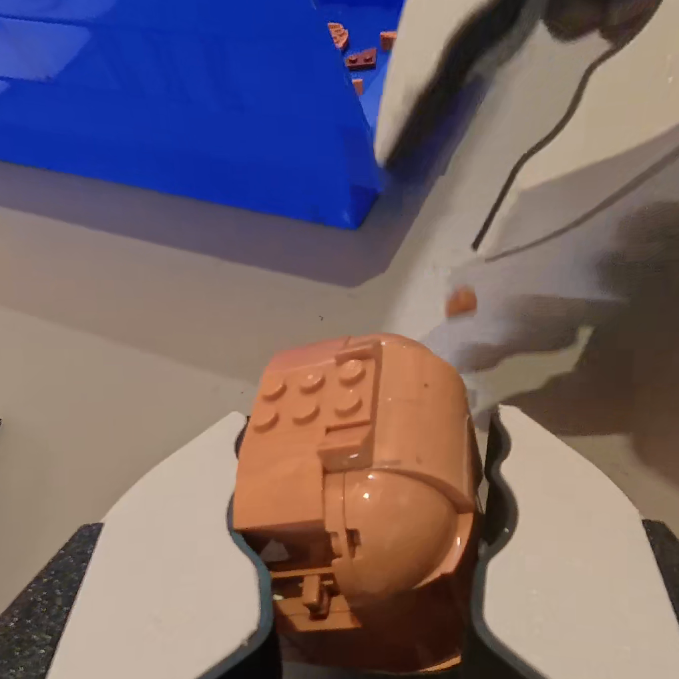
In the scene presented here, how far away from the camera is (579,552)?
0.251 feet

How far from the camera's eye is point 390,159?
152 mm

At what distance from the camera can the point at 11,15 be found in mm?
241

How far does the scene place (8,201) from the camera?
316mm

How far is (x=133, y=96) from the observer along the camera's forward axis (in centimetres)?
24.8

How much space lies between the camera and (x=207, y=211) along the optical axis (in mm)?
283
